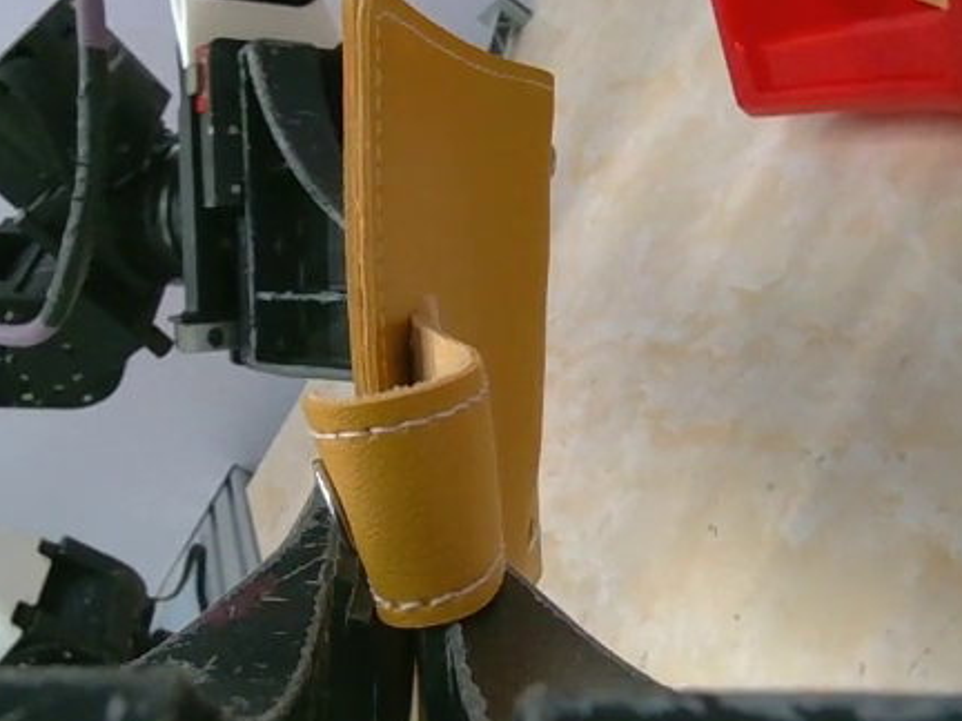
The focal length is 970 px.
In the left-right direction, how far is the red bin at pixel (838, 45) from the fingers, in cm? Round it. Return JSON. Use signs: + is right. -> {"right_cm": 14}
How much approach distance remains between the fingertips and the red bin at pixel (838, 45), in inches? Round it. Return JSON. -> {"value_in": 8}
